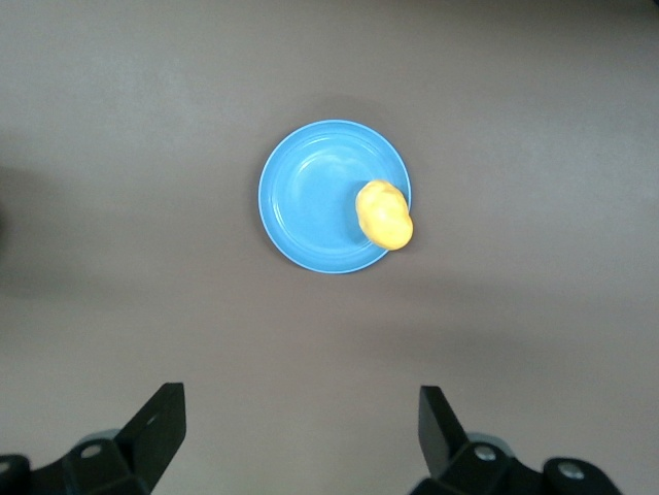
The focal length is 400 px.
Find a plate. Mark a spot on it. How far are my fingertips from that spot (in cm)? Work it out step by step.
Where the fingertips would meet: at (305, 394), depth ≈ 16.4 cm
Plate: at (315, 202), depth ≈ 53.8 cm
Forward = object depth − fingertip depth = 53.8 − 16.4 = 37.4 cm
Right of the fingertips ≈ -1.1 cm
Down from the fingertips ≈ -12.2 cm
Total distance = √(forward² + right² + down²) = √(37.4² + (-1.1)² + (-12.2)²) = 39.4 cm
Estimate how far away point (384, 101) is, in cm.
52.5
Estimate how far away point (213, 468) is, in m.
0.60
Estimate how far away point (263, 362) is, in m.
0.58
